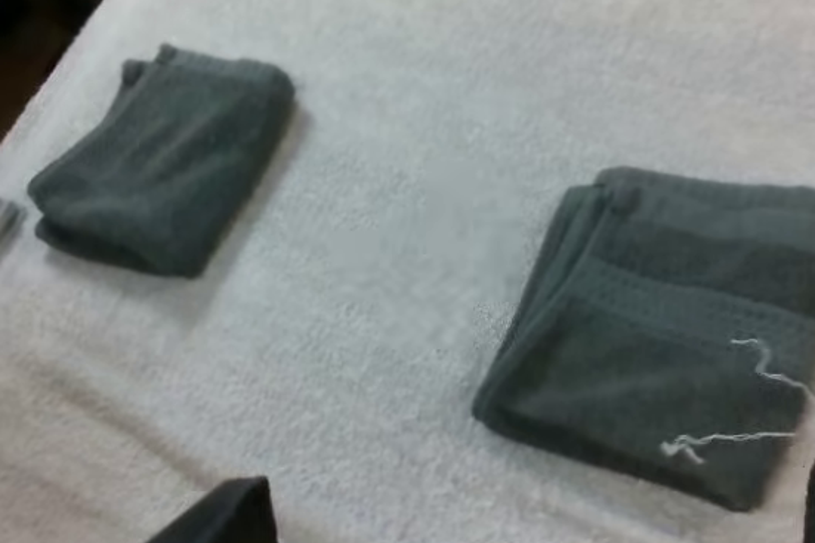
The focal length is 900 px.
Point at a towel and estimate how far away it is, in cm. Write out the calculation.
Location: (666, 272)
Edge pixels: (535, 263), (813, 373)
Apparent size = sqrt((813 - 535)^2 + (373 - 263)^2) = 299 px
True size ≈ 15.3 cm
Depth = focal length * true size / apparent size = 900 * 15.3 / 299 = 46.1 cm
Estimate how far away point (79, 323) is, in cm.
58.6
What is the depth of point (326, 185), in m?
0.570
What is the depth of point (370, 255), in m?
0.533
